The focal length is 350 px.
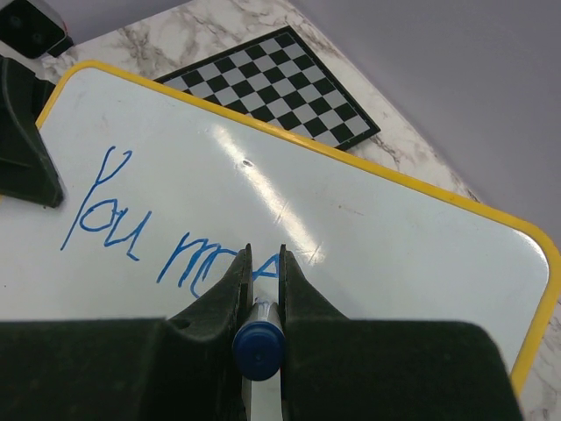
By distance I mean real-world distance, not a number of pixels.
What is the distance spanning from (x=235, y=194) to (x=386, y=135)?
0.530 metres

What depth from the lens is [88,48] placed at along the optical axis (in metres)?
0.706

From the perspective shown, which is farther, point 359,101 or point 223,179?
point 359,101

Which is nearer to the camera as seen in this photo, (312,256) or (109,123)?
(312,256)

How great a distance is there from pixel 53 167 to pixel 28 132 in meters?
0.033

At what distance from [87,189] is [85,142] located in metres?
0.037

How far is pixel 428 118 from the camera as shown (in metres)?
0.651

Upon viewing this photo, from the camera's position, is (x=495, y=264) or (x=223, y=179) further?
(x=223, y=179)

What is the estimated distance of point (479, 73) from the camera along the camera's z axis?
0.522 m

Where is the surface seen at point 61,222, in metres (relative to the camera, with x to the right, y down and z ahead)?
(-0.152, 0.007, 0.235)

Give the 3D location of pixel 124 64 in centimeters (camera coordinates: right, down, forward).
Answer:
(-32.3, -30.2, 69.6)

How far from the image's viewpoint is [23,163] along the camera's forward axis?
24.0cm

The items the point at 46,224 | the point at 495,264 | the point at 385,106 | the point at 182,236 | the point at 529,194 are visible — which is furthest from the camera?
the point at 385,106

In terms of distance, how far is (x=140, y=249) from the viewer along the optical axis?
218 millimetres

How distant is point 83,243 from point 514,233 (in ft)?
0.862

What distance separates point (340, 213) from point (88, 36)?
0.787 m

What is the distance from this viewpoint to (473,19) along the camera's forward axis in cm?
48.9

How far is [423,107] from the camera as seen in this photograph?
646mm

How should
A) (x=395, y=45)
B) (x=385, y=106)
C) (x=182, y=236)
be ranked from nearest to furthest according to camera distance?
(x=182, y=236) → (x=395, y=45) → (x=385, y=106)

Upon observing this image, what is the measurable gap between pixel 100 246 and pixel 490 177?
620 millimetres

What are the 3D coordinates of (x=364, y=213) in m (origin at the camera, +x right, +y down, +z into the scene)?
(0.048, 0.001, 0.202)

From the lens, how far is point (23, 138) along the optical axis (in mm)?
242

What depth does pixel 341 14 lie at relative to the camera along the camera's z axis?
70.0 centimetres
